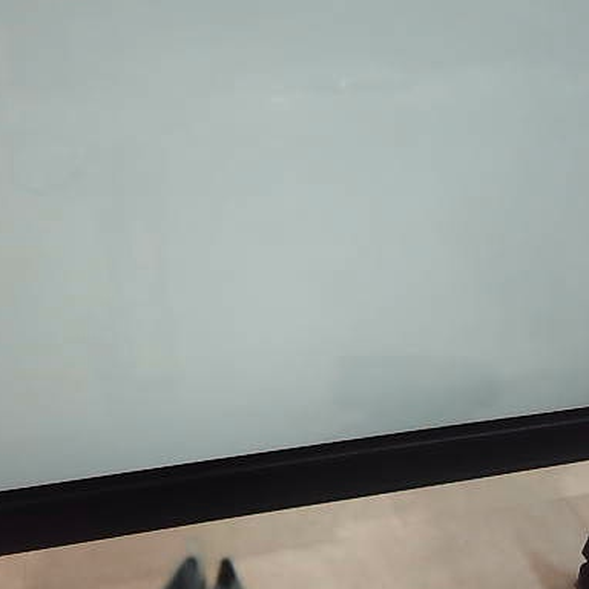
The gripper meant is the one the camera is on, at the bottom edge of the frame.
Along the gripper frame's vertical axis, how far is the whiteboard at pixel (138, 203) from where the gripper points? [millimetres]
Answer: 22 mm down
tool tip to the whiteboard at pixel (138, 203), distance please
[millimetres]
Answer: 213 mm
